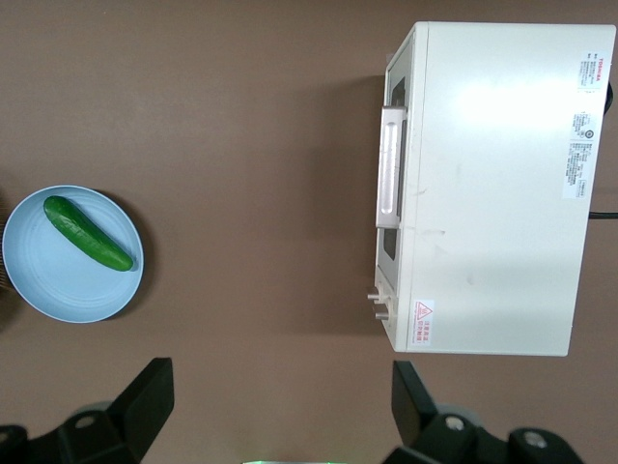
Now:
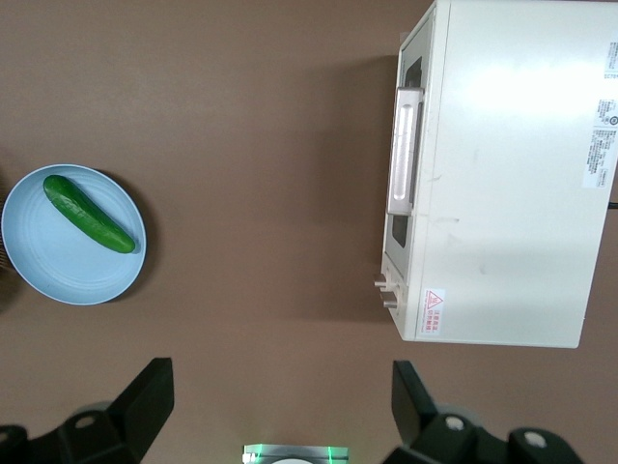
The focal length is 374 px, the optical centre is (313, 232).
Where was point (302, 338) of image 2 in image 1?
[299, 353]
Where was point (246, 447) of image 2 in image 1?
[245, 463]
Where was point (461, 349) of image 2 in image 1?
[457, 361]
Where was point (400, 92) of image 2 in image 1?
[384, 111]
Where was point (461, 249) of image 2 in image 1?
[448, 261]
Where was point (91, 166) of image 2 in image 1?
[90, 187]
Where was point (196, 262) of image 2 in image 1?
[193, 278]
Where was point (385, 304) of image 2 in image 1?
[377, 315]
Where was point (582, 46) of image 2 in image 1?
[555, 65]
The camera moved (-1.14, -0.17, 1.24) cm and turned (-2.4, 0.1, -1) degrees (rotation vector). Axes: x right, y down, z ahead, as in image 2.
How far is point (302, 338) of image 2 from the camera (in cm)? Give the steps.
Match in image 1: (299, 353)
Lens distortion: small
Without the rotation = (299, 353) rotated by (2.4, -0.1, 1) degrees = (297, 336)
Shift in x = 297 − 302 = -5 px, too small to triangulate
Estimated depth ≈ 64.2 cm
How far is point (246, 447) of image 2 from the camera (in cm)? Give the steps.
Match in image 1: (245, 463)
Lens distortion: small
Without the rotation = (245, 463) rotated by (2.4, -0.1, 1) degrees = (242, 441)
Shift in y = 441 − 447 = -6 px, too small to triangulate
Estimated depth ≈ 68.5 cm
